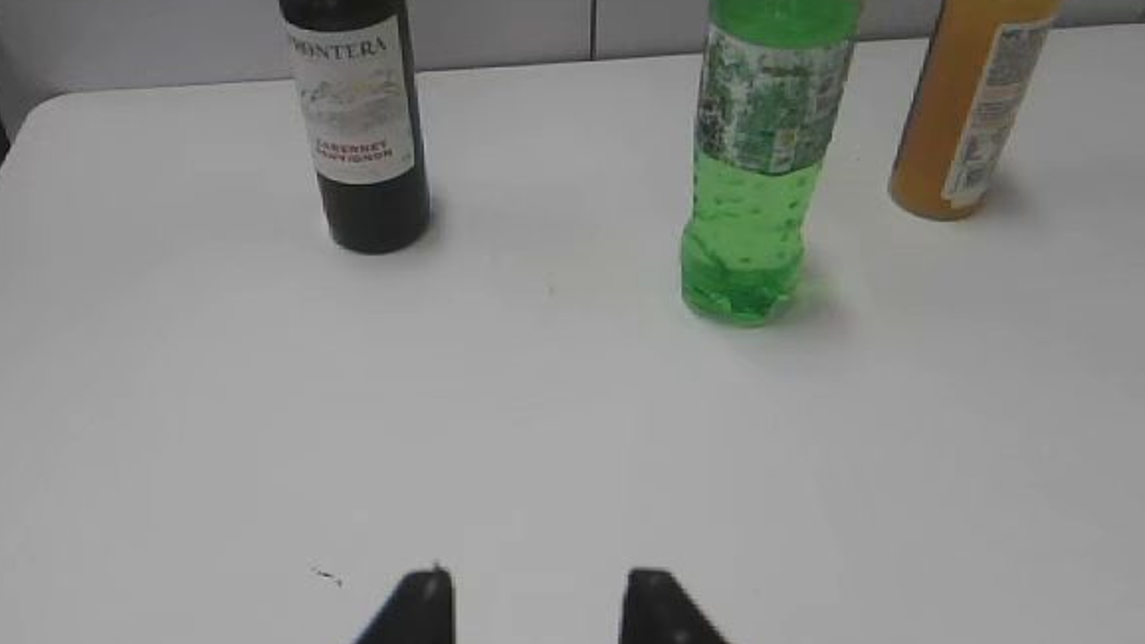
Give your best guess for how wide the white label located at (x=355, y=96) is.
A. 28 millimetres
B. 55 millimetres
B. 55 millimetres
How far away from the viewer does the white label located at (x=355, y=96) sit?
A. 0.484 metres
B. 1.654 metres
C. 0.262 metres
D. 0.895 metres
A. 0.484 metres
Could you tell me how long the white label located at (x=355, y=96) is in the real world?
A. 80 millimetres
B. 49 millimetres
A. 80 millimetres
